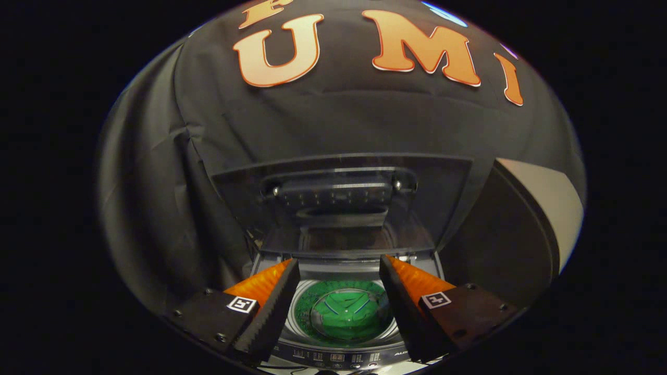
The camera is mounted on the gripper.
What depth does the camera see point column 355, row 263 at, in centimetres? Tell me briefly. Seen from the camera, point column 355, row 263 lies at a depth of 35.2 cm.
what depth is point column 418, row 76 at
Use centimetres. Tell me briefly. The depth of point column 418, row 76 is 34.4 cm.
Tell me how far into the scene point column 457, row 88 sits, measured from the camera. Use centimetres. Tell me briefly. The camera sees point column 457, row 88 at a depth of 33.3 cm.
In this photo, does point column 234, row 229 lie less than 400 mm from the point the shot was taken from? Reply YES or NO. NO
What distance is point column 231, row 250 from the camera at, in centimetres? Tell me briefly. Looking through the camera, point column 231, row 250 is about 77.4 cm away.
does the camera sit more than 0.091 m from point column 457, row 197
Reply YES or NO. YES
